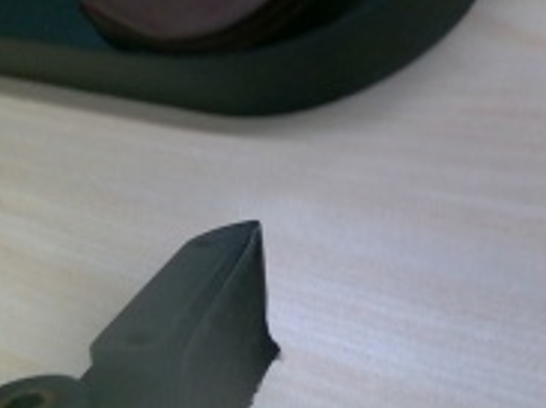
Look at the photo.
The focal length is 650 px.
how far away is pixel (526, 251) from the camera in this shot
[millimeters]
160 mm.
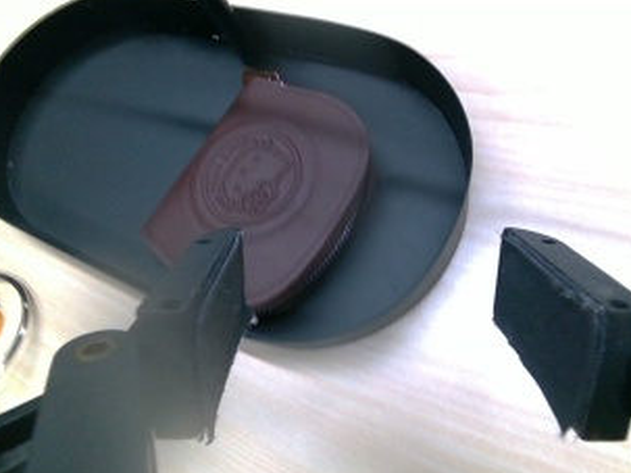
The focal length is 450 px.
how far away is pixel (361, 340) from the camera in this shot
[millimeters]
196 mm.
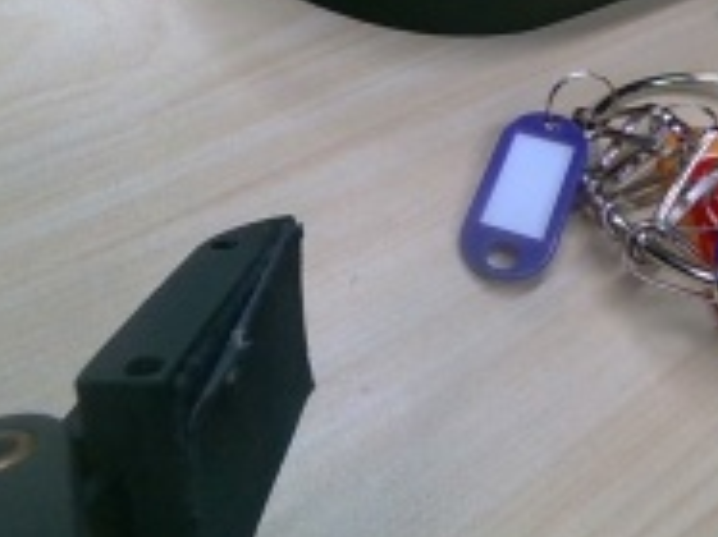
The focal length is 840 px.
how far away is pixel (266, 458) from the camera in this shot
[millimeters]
92 mm.
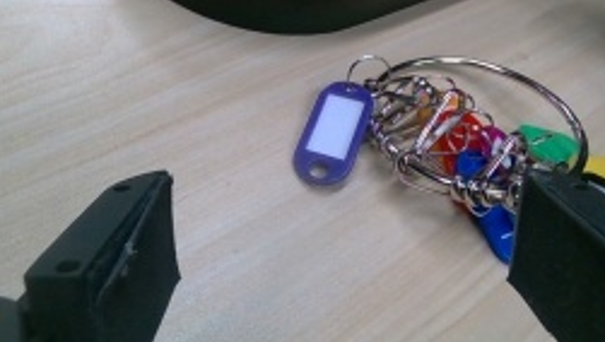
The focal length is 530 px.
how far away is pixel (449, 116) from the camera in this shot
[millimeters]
208 mm.
